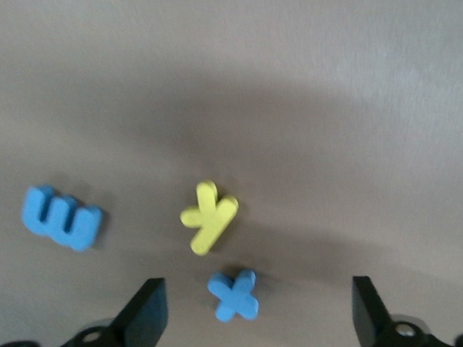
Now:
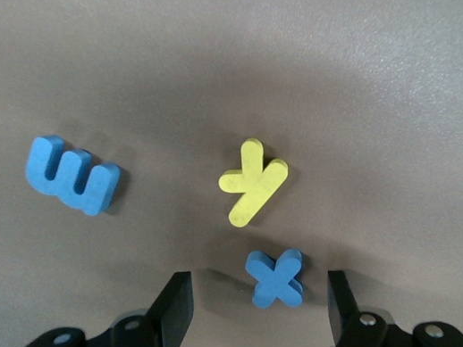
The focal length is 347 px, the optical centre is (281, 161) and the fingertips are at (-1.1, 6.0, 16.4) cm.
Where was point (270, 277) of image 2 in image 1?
[229, 296]
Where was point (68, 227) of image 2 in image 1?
[60, 261]
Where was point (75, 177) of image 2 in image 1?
[63, 220]
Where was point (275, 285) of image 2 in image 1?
[233, 302]
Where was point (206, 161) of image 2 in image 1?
[171, 200]
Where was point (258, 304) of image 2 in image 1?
[221, 318]
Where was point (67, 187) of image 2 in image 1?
[57, 228]
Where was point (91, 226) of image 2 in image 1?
[79, 259]
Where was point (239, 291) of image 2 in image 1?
[205, 306]
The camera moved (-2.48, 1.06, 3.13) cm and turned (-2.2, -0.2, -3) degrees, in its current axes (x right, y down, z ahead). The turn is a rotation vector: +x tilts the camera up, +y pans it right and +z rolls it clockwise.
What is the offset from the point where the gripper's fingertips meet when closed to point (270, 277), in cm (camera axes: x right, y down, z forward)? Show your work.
Match in image 1: (229, 296)
Lens distortion: small
Without the rotation = (229, 296) rotated by (2.2, 0.2, 3) degrees = (224, 278)
Disparity in x = 224 - 270 = -46 px
Pixels from centre = 224 - 281 = -57 px
Depth = (focal length * move right - pixels from centre * move ahead) / disparity = (347 * (-2.48) - (-57) * 3.13) / (-46) = (-860.56 - (-178.41)) / (-46) = -682.15 / (-46) = 14.8 cm
Right of the camera = (x - centre x) * depth / focal length = (270 - 281) * 14.8 / 347 = -0.5 cm
Down from the camera = (y - centre y) * depth / focal length = (277 - 161) * 14.8 / 347 = 4.9 cm
Offset = (right, down, depth) - fingertips = (-0.5, 4.9, 14.8) - (-1.1, 6.0, 16.4) = (0.6, -1.1, -1.6) cm
Is that point where the fingertips would close? maybe
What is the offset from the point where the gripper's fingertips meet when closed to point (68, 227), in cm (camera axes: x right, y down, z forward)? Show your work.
Match in image 1: (60, 261)
Lens distortion: small
Without the rotation = (60, 261) rotated by (2.2, 0.2, 3) degrees = (59, 235)
Disparity in x = 59 - 68 = -9 px, too small to triangulate
Estimated depth ~ 16.0 cm
Right of the camera = (x - centre x) * depth / focal length = (68 - 281) * 16.0 / 347 = -9.8 cm
Down from the camera = (y - centre y) * depth / focal length = (227 - 161) * 16.0 / 347 = 3.0 cm
Offset = (right, down, depth) - fingertips = (-9.8, 3.0, 16.0) - (-1.1, 6.0, 16.4) = (-8.7, -3.0, -0.4) cm
Is that point where the fingertips would close? no
